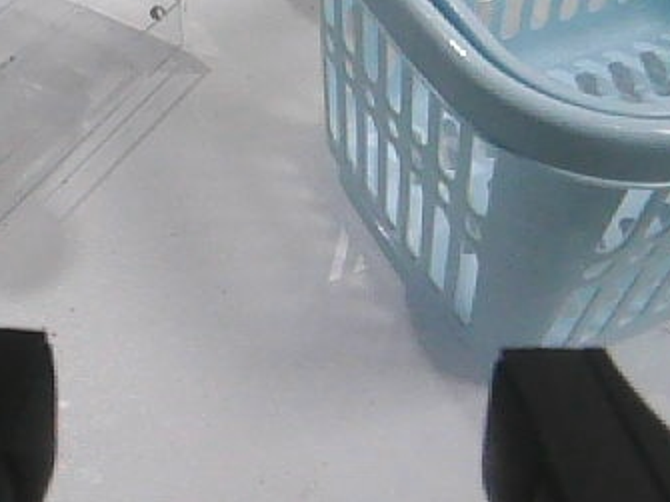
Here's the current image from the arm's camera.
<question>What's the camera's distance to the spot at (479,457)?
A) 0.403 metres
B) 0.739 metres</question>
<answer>A)</answer>
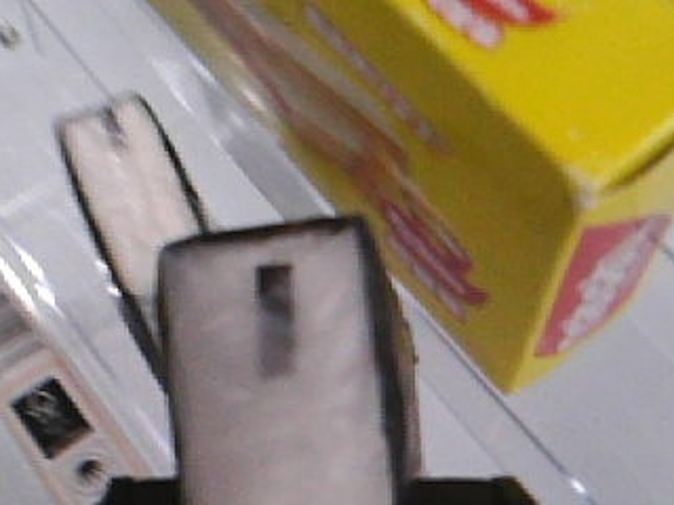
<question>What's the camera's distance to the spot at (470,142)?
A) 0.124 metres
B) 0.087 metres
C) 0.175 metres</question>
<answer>C)</answer>
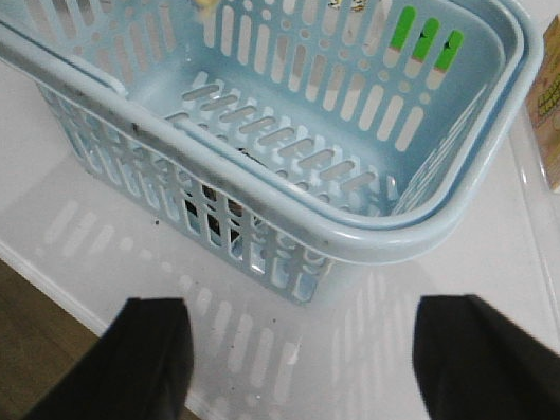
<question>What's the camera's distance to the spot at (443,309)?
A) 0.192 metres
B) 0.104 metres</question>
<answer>B)</answer>
